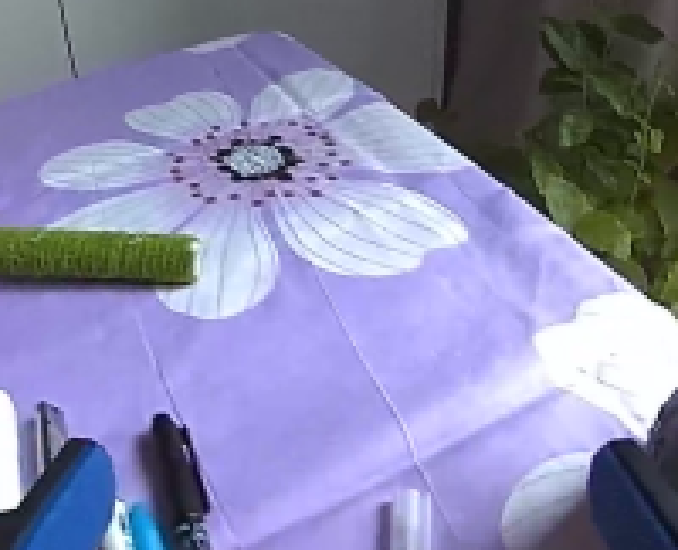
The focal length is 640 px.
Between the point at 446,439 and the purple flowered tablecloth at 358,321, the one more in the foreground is the point at 446,439.
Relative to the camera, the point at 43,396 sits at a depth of 9 inches.
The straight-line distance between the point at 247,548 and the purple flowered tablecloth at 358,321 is 4 inches.
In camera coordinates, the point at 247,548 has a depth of 7 inches.
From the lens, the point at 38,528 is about 3 inches away.
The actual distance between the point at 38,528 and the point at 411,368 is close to 7 inches.
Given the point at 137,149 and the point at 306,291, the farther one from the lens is the point at 137,149.
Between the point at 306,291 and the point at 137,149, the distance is 7 inches.
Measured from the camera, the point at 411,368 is 10 inches away.
